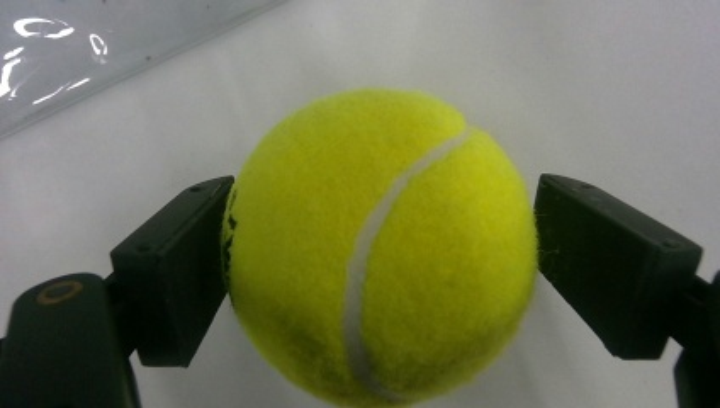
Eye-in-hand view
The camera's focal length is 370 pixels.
the yellow tennis ball at (382, 255) further from lens than point (634, 145)
(Y/N) -> N.
From point (348, 323), how far is point (41, 160)? Report lengths in m. A rough figure will do. Answer in a sentence. -> The Euclidean distance from point (348, 323) to point (41, 160) measures 0.13 m.
For this image, determine the depth of point (41, 160). Report lengths in m. A rough figure will do. Answer in a sentence. -> As far as I can tell, point (41, 160) is 0.12 m from the camera.
Verify: point (348, 323) has smaller depth from the camera than point (561, 126). (Y/N) -> Y.
quick q: point (444, 68) under 0.25 m from the cam? (Y/N) -> Y.
Report the depth value at point (320, 179). Report lengths in m. A rough figure will do. Answer in a sentence. -> In camera coordinates, point (320, 179) has a depth of 0.07 m.
Looking at this photo, what's the depth of point (338, 175)? Report lengths in m. A rough figure will do. Answer in a sentence. -> Seen from the camera, point (338, 175) lies at a depth of 0.07 m.
